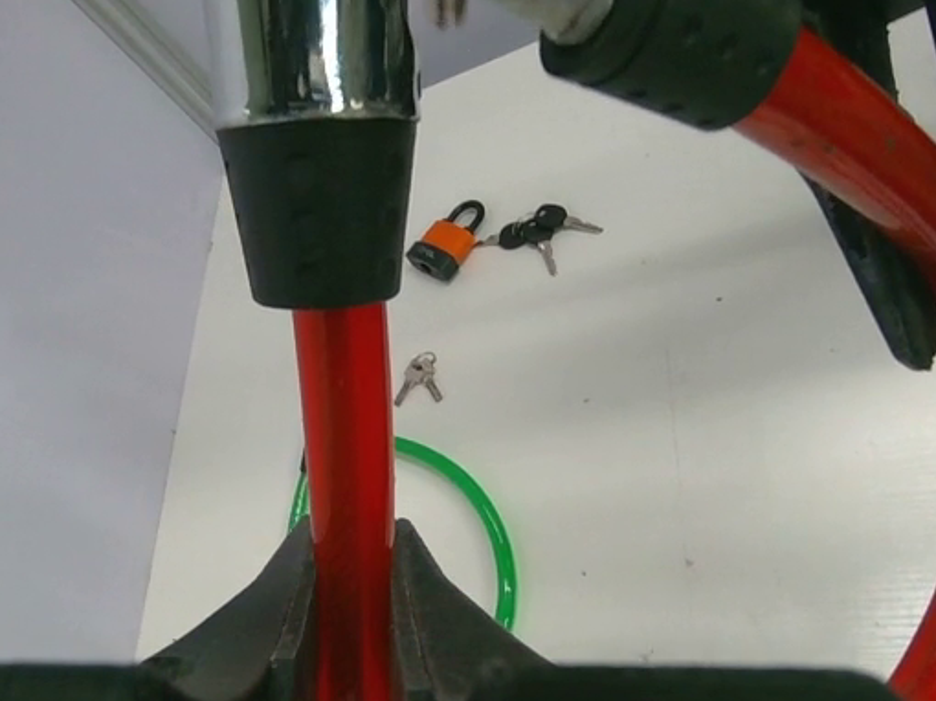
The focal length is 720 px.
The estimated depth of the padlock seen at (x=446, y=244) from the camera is 58.4 centimeters.
